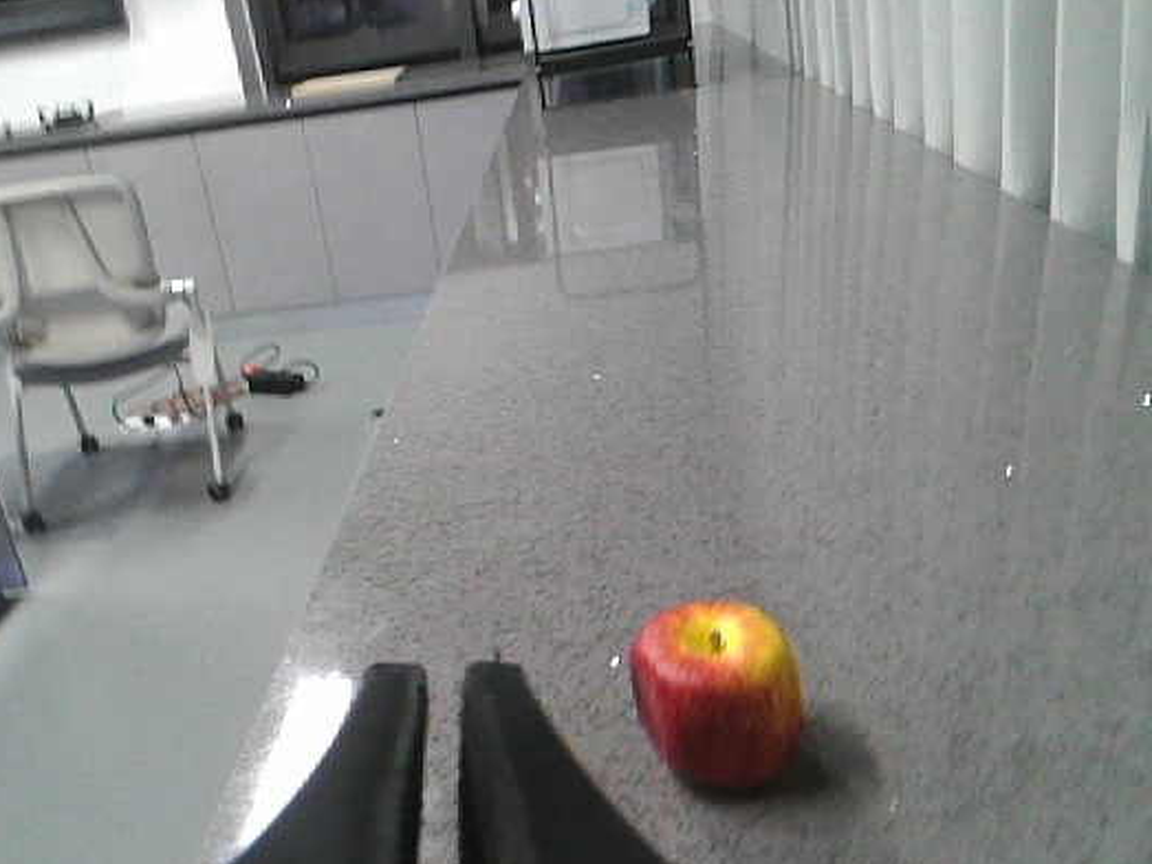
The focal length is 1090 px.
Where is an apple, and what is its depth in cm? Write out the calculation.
Pixel: (716, 695)
Opposite edges: (699, 601), (741, 790)
Span in the image = sqrt((741 - 699)^2 + (790 - 601)^2) = 194 px
Actual span: about 7.9 cm
Depth = focal length * actual span / span in the image = 1090 * 7.9 / 194 = 44.4 cm
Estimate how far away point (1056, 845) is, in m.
0.408
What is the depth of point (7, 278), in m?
2.591
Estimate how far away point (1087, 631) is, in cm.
51.9
